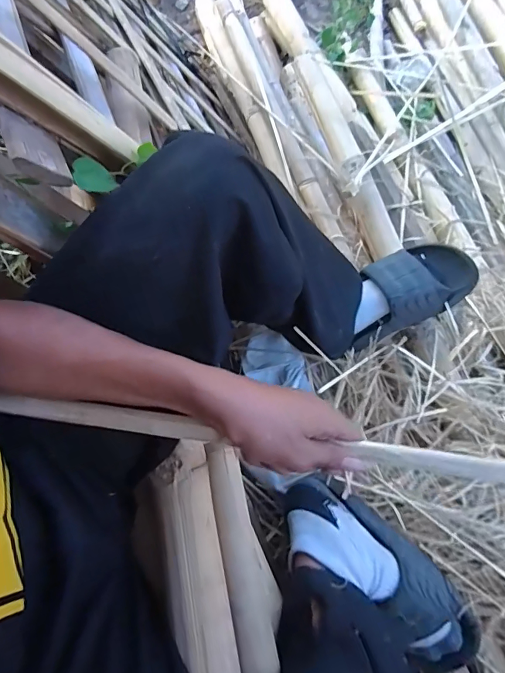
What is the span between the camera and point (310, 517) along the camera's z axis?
1.715 feet

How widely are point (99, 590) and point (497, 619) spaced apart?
47.4 cm

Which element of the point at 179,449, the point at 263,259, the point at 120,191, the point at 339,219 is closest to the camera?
the point at 120,191

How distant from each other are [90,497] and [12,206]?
28.2cm

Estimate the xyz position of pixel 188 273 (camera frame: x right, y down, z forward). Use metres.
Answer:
(-0.052, -0.052, 0.320)

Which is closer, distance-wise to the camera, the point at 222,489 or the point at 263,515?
the point at 222,489

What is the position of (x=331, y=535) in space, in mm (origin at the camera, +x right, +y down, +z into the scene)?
(82, 213, 510)

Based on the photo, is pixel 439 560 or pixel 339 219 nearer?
pixel 439 560

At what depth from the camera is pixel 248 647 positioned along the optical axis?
0.416m

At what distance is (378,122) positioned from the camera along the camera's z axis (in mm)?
1052

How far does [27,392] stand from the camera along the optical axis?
1.120 ft

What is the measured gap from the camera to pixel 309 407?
0.335 metres

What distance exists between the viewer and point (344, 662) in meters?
0.415

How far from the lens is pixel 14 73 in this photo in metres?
0.269

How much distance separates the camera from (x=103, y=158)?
0.360m

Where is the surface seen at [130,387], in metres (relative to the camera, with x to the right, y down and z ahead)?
(-0.099, 0.038, 0.329)

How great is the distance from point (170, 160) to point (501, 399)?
592 mm

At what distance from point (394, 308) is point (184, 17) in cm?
126.3

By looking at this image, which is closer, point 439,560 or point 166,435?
point 166,435

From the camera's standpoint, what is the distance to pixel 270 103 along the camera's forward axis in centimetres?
86.2

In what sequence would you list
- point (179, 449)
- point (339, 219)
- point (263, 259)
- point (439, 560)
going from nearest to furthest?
point (263, 259), point (179, 449), point (439, 560), point (339, 219)

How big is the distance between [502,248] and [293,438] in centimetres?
78.2

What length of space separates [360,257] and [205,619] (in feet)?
1.935
